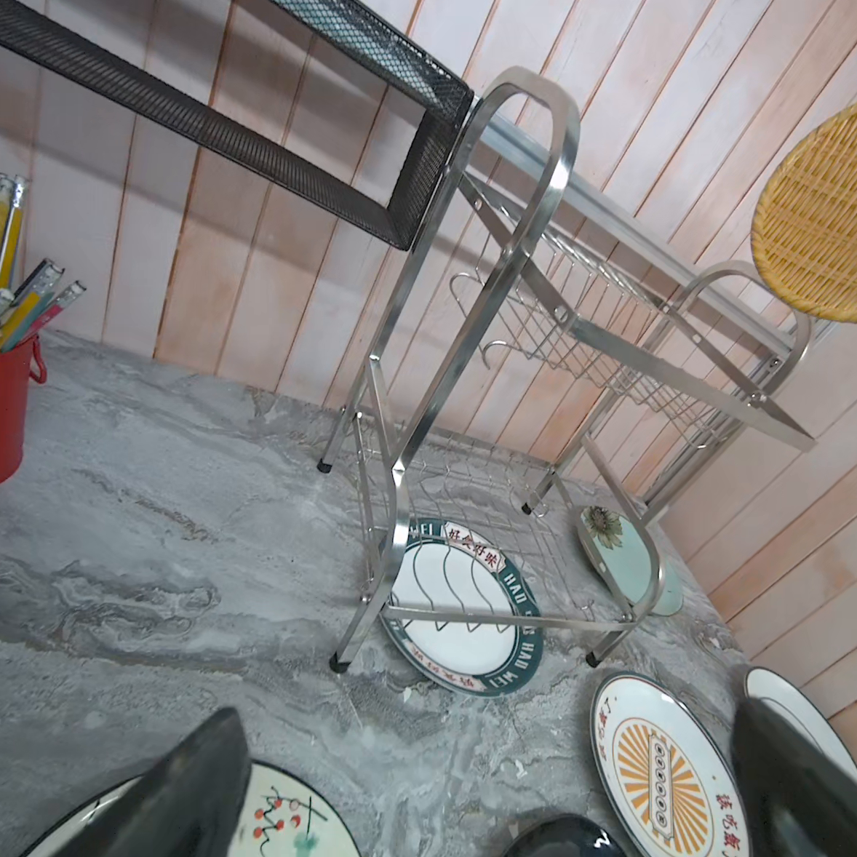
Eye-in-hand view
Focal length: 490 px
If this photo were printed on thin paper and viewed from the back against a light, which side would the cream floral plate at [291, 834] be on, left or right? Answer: right
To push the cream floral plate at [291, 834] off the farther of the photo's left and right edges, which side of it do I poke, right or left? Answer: left
